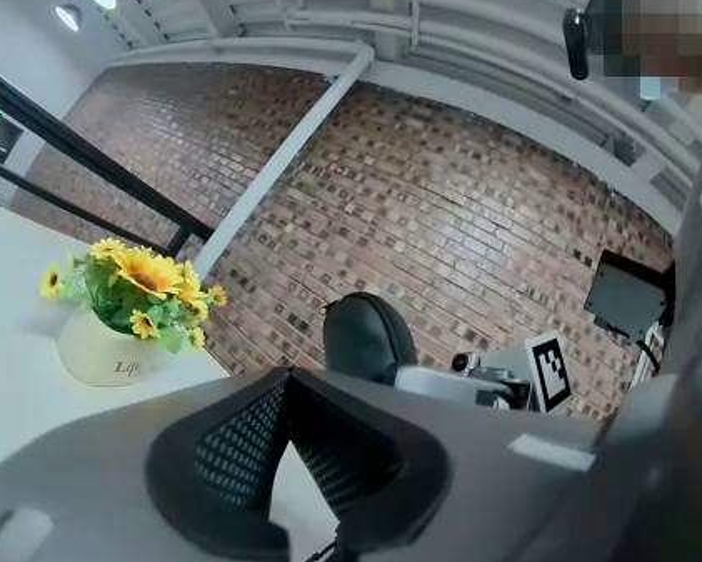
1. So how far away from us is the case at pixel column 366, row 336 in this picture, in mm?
173mm or so.
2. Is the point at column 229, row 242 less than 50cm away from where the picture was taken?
No.
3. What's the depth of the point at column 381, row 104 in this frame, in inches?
Looks like 49in.
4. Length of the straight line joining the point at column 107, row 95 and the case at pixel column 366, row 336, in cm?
About 416cm apart.
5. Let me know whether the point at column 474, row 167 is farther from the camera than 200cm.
No.
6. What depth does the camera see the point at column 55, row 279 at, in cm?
That's 14cm.
